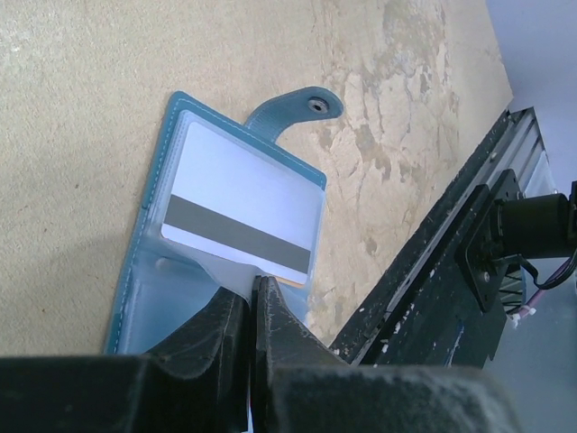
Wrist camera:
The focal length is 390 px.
- the black rail located at 445,289 camera range (centimeters): 33
- the pale credit card located at 242,212 camera range (centimeters): 19
- pixel 172,234 camera range (centimeters): 16
- pixel 169,381 camera range (centimeters): 4
